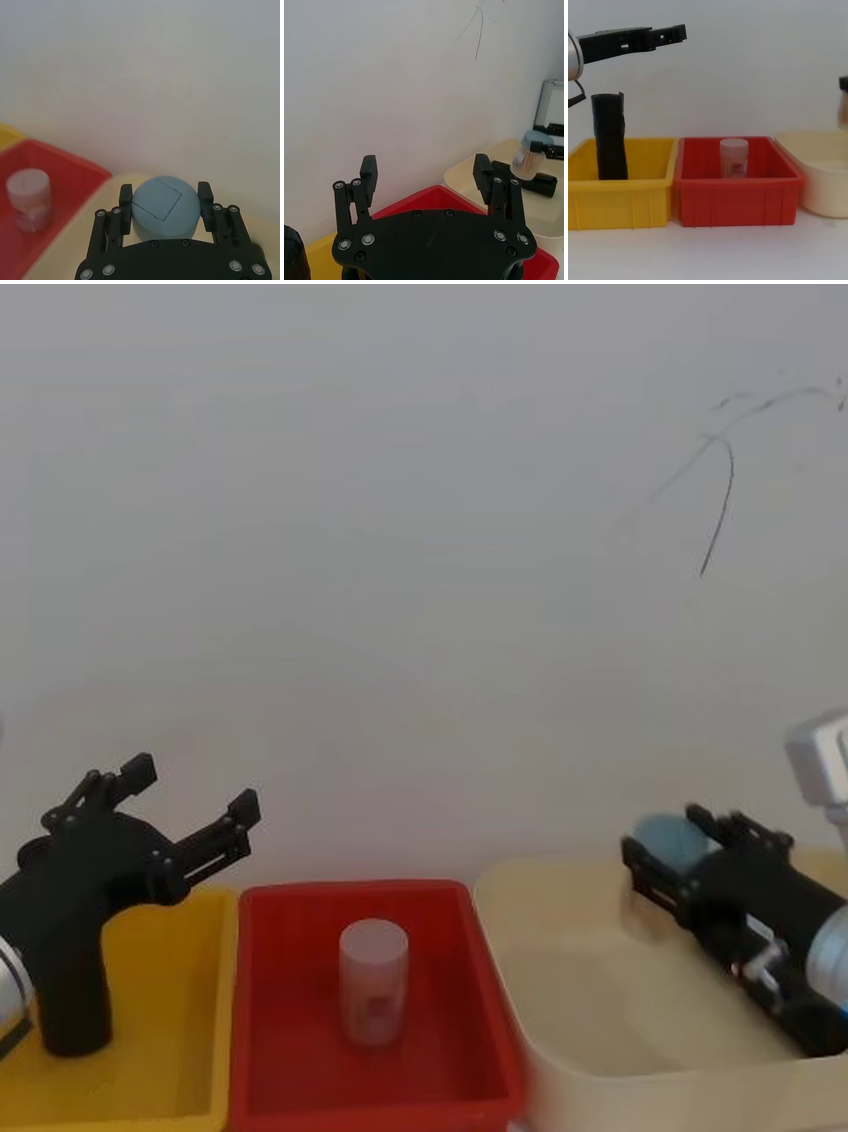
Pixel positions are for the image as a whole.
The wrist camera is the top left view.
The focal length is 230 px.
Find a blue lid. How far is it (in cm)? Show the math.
Position in the image: (160, 205)
Endpoints: (132, 208), (199, 206)
Size in pixels = sqrt((199 - 132)**2 + (208 - 206)**2) = 67 px
True size ~ 4.6 cm
Depth = focal length * true size / size in pixels = 230 * 4.6 / 67 = 15.8 cm
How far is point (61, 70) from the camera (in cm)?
40.9
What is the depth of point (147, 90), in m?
0.358
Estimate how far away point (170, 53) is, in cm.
31.7
